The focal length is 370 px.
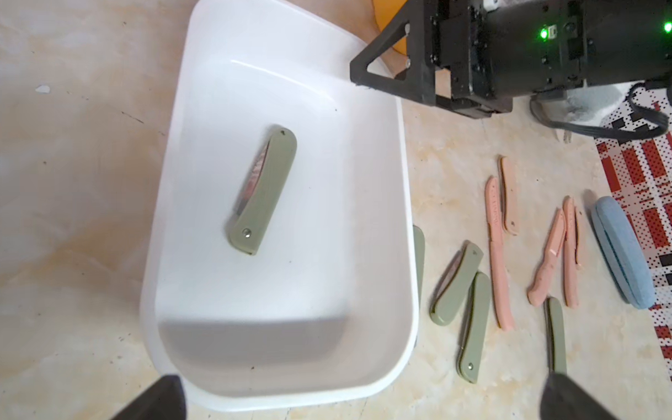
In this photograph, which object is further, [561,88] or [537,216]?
[537,216]

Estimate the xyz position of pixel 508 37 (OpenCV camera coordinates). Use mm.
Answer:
(109, -102, 221)

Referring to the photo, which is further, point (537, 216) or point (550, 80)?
point (537, 216)

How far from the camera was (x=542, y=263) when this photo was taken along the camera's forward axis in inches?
18.03

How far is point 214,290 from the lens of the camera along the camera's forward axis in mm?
251

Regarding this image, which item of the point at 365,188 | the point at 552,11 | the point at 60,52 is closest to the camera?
the point at 552,11

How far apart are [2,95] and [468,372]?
38.5cm

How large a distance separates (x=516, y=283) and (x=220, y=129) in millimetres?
354

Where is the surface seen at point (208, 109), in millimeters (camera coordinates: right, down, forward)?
(-95, -72, 282)

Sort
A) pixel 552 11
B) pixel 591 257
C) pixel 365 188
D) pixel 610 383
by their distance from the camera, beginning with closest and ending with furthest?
pixel 552 11, pixel 365 188, pixel 610 383, pixel 591 257

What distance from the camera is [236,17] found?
265 millimetres

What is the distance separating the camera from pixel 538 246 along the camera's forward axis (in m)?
0.464

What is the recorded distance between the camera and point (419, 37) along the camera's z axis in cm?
22.8

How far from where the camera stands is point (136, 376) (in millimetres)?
219

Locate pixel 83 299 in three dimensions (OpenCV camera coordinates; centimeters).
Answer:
(-13.7, 4.5, 21.6)

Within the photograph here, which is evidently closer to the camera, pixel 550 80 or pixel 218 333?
pixel 550 80

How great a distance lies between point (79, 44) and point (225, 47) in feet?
0.307

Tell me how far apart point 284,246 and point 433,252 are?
161 mm

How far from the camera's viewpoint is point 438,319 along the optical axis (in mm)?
338

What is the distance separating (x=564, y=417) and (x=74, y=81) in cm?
29.3

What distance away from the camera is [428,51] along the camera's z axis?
0.225m

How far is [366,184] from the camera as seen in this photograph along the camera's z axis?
0.315m

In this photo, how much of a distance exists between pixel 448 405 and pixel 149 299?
26.3cm
